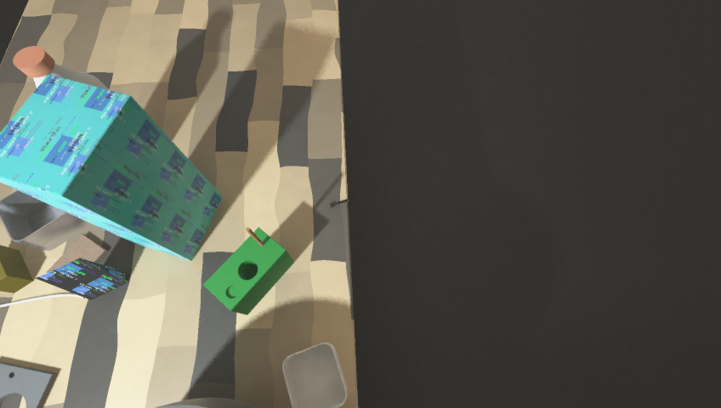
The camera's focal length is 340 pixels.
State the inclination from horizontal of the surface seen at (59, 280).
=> roughly 79 deg
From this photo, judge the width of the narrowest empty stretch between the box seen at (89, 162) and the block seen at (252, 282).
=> roughly 6 cm
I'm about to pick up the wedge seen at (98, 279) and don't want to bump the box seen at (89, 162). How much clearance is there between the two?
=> roughly 4 cm
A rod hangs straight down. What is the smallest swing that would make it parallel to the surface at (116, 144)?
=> roughly 0 deg
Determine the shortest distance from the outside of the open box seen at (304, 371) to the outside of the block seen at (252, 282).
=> roughly 8 cm
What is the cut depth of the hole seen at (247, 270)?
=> roughly 3 cm
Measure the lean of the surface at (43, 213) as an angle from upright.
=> roughly 90 deg
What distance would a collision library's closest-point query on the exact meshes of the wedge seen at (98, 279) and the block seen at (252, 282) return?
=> roughly 13 cm
